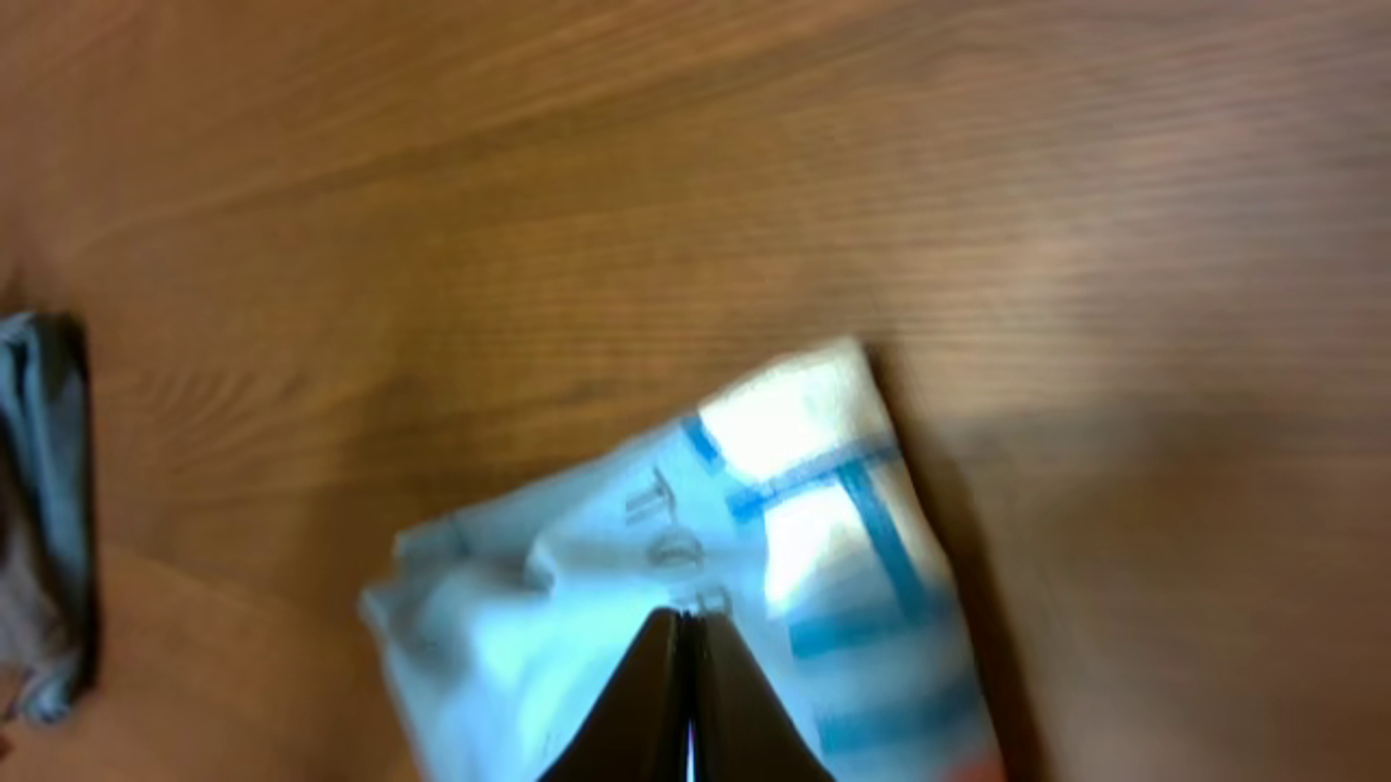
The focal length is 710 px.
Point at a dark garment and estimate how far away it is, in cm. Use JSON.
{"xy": [46, 539], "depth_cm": 46.9}
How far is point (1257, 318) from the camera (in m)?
0.144
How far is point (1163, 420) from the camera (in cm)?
15.4
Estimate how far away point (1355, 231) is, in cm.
13.6
